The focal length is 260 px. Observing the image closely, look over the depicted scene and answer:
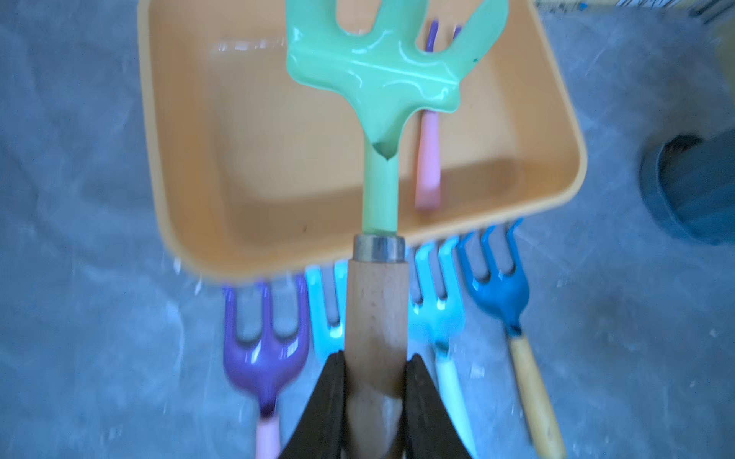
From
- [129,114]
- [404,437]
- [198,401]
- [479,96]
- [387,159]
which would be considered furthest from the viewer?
[479,96]

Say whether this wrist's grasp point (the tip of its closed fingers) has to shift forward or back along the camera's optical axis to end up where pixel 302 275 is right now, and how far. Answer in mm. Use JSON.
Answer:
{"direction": "forward", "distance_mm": 148}

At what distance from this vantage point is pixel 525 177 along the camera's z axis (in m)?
0.29

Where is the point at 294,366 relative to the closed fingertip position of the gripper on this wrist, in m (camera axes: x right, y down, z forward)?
(-0.066, 0.068, 0.129)

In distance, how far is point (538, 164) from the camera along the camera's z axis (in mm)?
278

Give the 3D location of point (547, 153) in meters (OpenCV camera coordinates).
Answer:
(0.185, -0.067, 0.266)

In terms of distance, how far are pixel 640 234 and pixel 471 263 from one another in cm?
23.5

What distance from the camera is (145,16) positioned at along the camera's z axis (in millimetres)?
191

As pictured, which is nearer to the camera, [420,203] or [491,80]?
[420,203]

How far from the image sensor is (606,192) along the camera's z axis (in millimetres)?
323

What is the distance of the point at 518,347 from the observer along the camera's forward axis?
0.831ft

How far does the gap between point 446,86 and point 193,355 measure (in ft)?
0.88

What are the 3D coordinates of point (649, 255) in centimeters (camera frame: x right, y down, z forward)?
(34.7, 3.8, 31.7)

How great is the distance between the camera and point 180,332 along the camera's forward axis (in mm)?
222

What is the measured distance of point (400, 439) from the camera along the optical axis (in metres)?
0.06

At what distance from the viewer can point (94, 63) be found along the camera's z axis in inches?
9.81

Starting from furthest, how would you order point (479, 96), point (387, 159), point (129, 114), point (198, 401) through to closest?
point (479, 96), point (129, 114), point (198, 401), point (387, 159)

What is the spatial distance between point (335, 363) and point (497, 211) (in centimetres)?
18.9

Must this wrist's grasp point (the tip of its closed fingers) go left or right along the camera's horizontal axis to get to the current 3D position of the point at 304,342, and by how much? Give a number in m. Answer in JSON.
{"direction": "left", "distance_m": 0.058}

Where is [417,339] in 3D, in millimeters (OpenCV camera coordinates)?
(47, 107, 251)

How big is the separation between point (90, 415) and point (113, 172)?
0.19 metres

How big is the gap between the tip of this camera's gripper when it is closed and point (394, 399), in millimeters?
30

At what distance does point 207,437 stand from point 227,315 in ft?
0.30

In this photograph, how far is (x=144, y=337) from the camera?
0.22m

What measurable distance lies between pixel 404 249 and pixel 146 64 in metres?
0.23

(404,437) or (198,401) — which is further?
(198,401)

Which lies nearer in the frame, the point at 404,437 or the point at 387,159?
the point at 404,437
